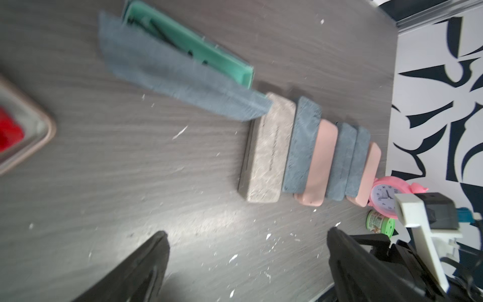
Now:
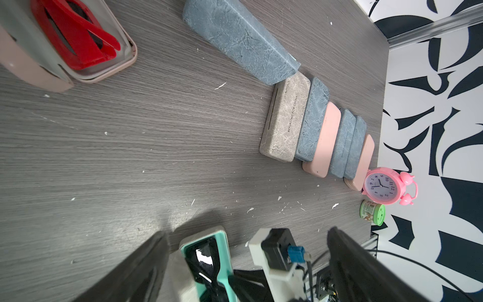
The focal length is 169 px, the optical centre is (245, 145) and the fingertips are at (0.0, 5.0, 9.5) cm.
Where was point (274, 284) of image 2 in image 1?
out of view
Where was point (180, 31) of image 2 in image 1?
[116, 81]
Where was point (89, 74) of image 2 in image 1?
out of view
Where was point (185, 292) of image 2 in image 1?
out of view
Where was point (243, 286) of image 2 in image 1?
out of view
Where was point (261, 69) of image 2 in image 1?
[226, 110]
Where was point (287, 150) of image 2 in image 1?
[270, 191]
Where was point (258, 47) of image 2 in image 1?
[212, 94]
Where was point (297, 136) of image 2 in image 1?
[282, 172]
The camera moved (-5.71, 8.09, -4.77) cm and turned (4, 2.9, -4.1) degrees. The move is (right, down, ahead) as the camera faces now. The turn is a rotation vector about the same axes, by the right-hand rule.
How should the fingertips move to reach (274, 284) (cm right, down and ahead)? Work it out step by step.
Same point in image 1: out of view, so can't triangulate
Depth by eye: about 19.0 cm
Right of the camera: about 3.2 cm
Down from the camera: about 14.7 cm
Offset = (right, down, depth) - fingertips = (3.2, 14.7, 19.0) - (0.0, 5.0, 9.5) = (3.2, 9.7, 9.5) cm
Between the fingers? no
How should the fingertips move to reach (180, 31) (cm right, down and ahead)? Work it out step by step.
Same point in image 1: (116, 81)
Lens distortion: small
Without the rotation = (116, 81) rotated by (-4, -2.9, 4.1) degrees = (110, 83)
Disparity in x = 110 - 180 = -70 px
Pixels from centre = 110 - 245 = -135 px
Depth = (focal length * move right - pixels from centre * move ahead) / disparity = (169 * (-5.71) - (-135) * (-4.77)) / (-70) = (-964.99 - 643.95) / (-70) = -1608.94 / (-70) = 23.0 cm
Right of the camera: about -8.9 cm
Down from the camera: about -14.6 cm
Offset = (right, down, depth) - fingertips = (-8.9, -14.6, 23.0) - (0.0, 5.0, 9.5) = (-8.9, -19.6, 13.5) cm
Between the fingers? no
